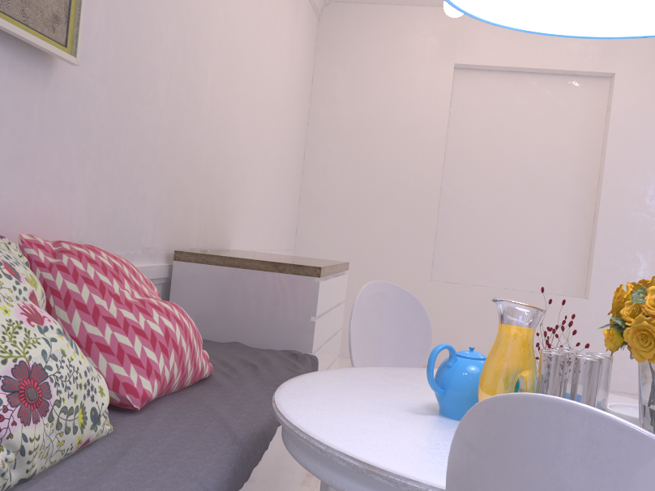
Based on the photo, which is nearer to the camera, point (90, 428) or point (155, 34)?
point (90, 428)

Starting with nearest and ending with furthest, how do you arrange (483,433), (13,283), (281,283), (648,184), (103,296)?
1. (483,433)
2. (13,283)
3. (103,296)
4. (281,283)
5. (648,184)

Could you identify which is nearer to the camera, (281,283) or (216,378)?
(216,378)

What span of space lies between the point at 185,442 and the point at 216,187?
231 cm

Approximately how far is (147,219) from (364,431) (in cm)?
183

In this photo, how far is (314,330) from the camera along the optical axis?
3.03 m

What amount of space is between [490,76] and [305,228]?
197cm

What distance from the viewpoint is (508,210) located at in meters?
5.98

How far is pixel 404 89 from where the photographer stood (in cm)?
596

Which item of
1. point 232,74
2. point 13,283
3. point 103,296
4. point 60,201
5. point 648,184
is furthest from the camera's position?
point 648,184

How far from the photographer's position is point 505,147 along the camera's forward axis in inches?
235

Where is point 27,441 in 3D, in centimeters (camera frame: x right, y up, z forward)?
(-51, -34, 121)

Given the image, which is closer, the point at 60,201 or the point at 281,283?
the point at 60,201

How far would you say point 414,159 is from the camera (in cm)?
595

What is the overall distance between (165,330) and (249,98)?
2544 mm

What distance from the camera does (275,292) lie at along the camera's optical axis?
3047 mm

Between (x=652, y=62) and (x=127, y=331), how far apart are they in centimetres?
517

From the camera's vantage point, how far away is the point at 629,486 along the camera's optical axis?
2.13 feet

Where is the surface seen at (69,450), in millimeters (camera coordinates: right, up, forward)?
(-502, -400, 1374)

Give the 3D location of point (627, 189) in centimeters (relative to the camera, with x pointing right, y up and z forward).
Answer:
(234, 44, 571)

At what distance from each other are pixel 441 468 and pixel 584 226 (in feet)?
16.9

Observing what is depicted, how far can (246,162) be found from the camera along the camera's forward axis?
4.30 metres

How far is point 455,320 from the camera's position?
5.90m
